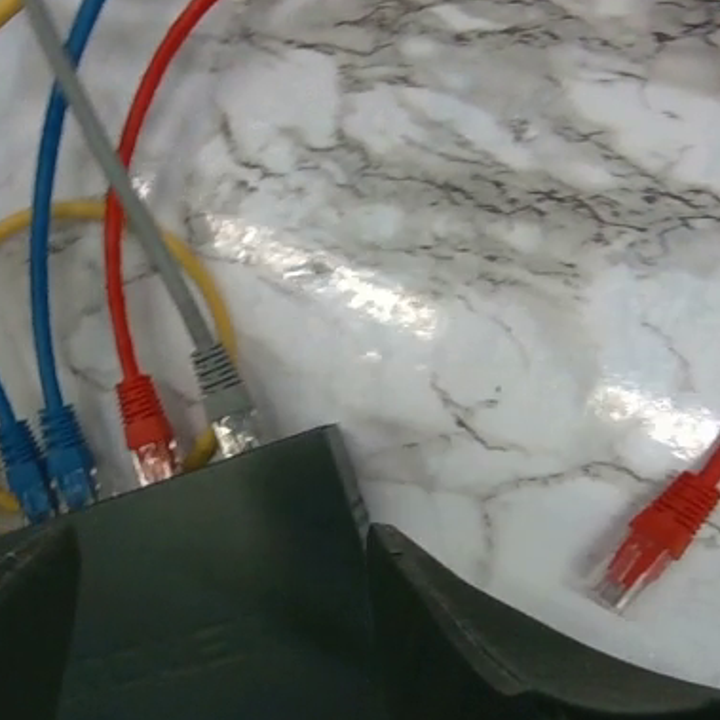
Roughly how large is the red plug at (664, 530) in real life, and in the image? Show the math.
True size ≈ 4.1 cm
Edge pixels: (600, 595), (710, 485)
Size in the image = √((710 - 600)² + (595 - 485)²) = 156 px
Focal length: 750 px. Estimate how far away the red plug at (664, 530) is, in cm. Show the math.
Depth = focal length · true size / size in the image = 750 · 4.1 / 156 = 19.7 cm
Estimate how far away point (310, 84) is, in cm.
23.5
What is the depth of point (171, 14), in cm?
24.8
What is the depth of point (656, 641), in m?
0.207
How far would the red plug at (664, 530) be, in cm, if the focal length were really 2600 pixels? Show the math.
Depth = focal length · true size / size in the image = 2600 · 4.1 / 156 = 68.3 cm
